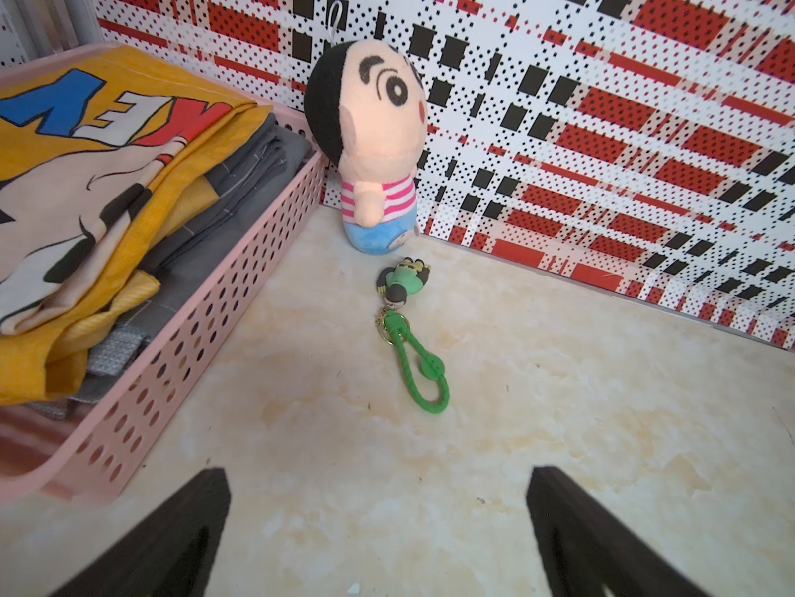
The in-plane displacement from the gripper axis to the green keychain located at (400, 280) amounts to 2.2 centimeters right and 4.7 centimeters down.
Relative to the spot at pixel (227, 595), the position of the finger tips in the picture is higher.
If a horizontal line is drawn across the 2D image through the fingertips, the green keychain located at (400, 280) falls above it.
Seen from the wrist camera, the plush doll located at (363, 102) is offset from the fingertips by 1.0 centimeters left.
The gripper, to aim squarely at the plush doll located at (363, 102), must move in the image up.
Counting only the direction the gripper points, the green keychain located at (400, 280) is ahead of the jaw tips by 23.2 centimeters.
